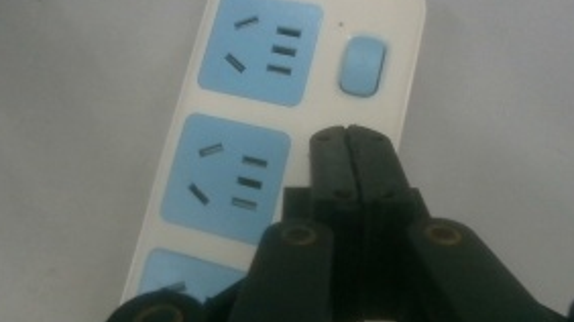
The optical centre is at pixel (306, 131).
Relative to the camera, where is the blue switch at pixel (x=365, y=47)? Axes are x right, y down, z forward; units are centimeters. 1.7, -2.5, 13.1
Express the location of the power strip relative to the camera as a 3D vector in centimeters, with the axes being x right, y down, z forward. 0.0, -2.3, 13.5
